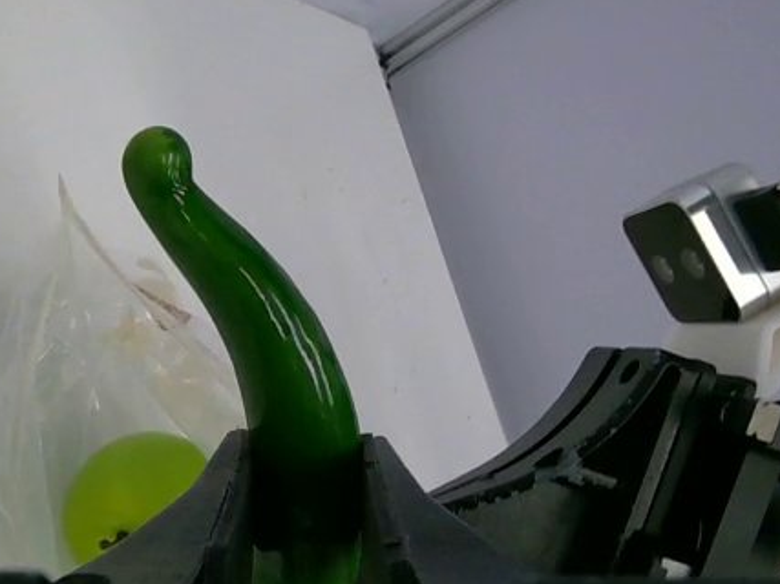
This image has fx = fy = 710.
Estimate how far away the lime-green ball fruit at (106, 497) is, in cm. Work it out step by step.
True span ≈ 7.4 cm
Endpoints: (63, 531), (185, 438)
Apparent span = √((185 − 63)² + (531 − 438)²) = 153 px
Distance = focal length × true span ÷ apparent span = 710 × 7.4 ÷ 153 = 34.3 cm
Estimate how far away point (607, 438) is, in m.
0.189
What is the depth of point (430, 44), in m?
0.852
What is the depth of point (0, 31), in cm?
43.7
